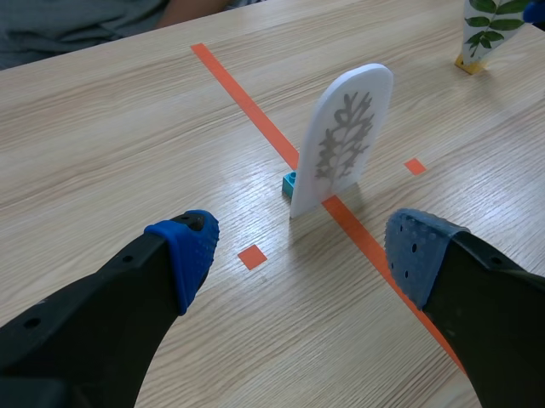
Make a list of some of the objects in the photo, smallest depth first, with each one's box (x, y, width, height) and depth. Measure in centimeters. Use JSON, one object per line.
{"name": "white plastic panel", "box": [290, 64, 103, 154], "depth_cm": 25.4}
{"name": "orange tape", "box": [238, 245, 29, 25], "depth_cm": 31.0}
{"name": "orange tape", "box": [192, 44, 273, 329], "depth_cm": 32.8}
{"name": "teal block", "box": [282, 172, 14, 26], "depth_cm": 33.3}
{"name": "orange tape", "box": [404, 158, 23, 17], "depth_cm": 37.1}
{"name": "white plastic panel", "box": [462, 0, 66, 65], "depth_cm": 41.4}
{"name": "yellow block", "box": [455, 54, 30, 21], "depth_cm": 44.6}

